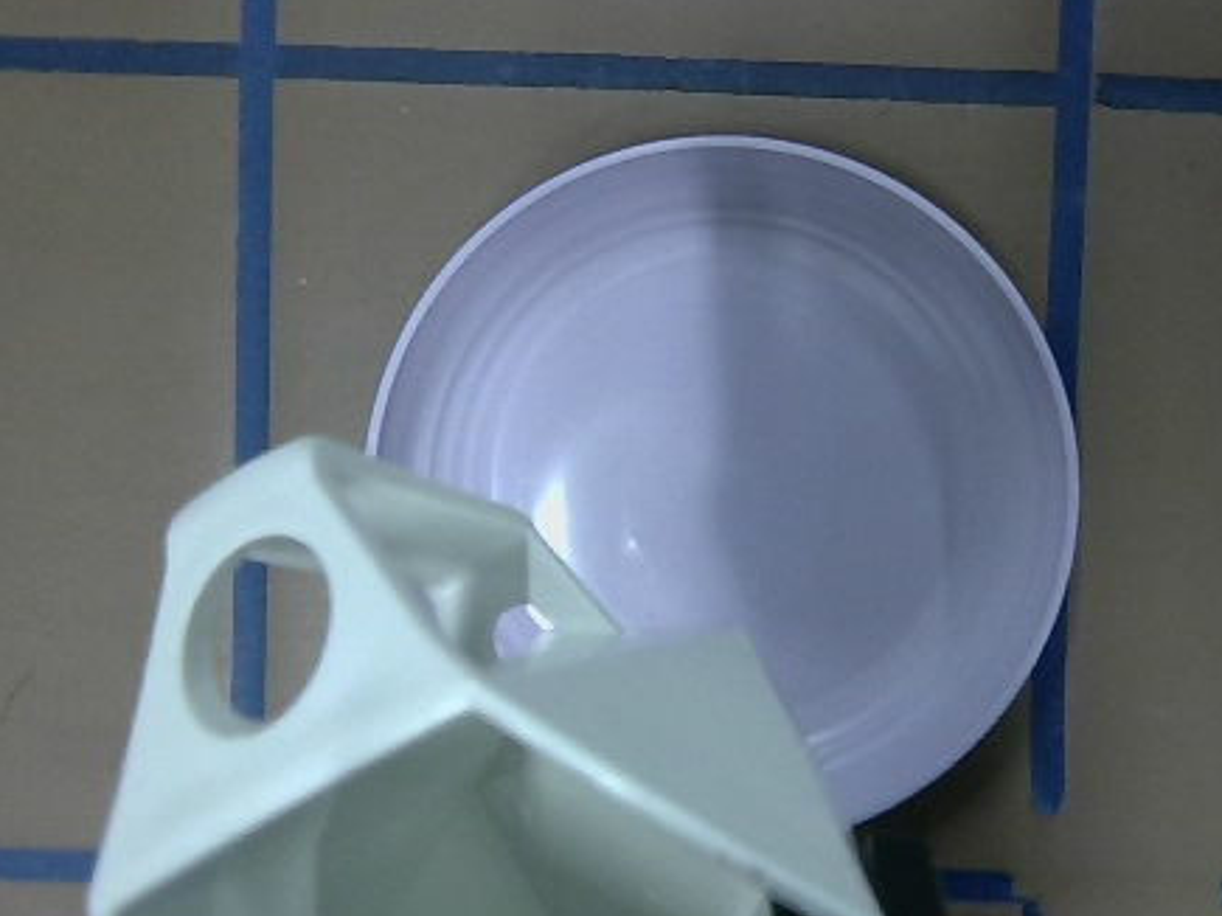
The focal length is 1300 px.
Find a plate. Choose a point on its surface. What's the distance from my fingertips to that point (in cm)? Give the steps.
Where the fingertips would meet: at (863, 904), depth: about 16.0 cm
Plate: at (759, 389), depth: about 38.4 cm
Forward = object depth - fingertip depth = 38.4 - 16.0 = 22.4 cm
Right of the fingertips: about -1.4 cm
Down from the fingertips: about -7.1 cm
Total distance = sqrt(forward^2 + right^2 + down^2) = sqrt(22.4^2 + (-1.4)^2 + (-7.1)^2) = 23.5 cm
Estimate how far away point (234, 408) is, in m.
0.38
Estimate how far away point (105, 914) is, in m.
0.13
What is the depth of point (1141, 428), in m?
0.39
